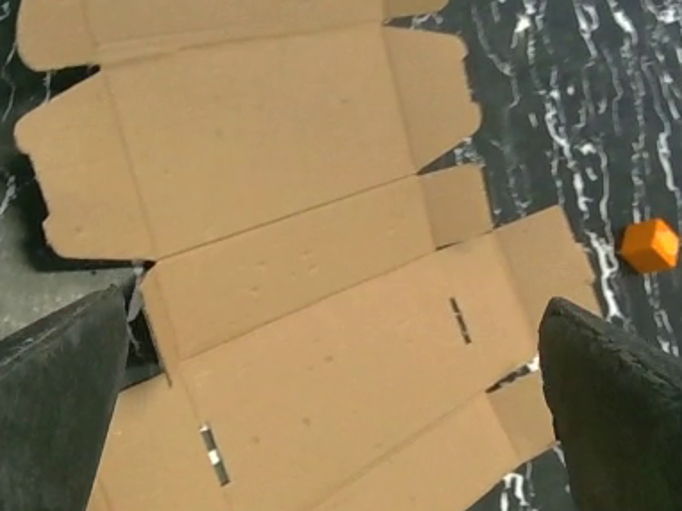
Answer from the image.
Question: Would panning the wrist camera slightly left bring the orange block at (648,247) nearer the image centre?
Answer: No

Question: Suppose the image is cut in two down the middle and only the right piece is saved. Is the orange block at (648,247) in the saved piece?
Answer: Yes

